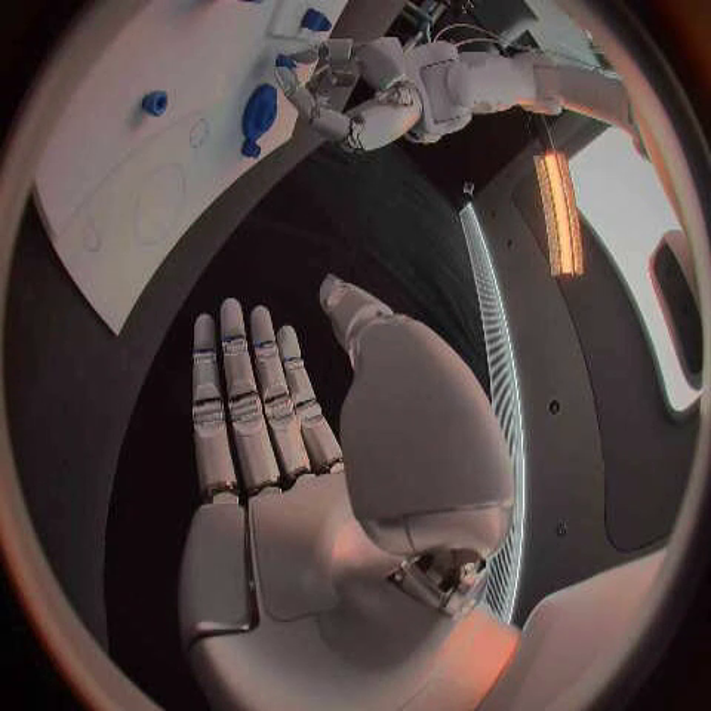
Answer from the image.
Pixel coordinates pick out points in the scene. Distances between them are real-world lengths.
The segment joining point x=473, y=322 and point x=514, y=231 has a length of 3.7 ft.
In camera coordinates, point x=514, y=231 has a depth of 5.4 ft.
The distance from the camera to point x=471, y=334 comes out to 5.3 ft.
In this image, the depth of point x=491, y=350 is roughly 5.7 ft.
Relative to the camera, point x=522, y=351 sits at a depth of 4.6 ft.
Weighing point x=502, y=363 against point x=477, y=268 for camera distance, the nearer is point x=502, y=363.
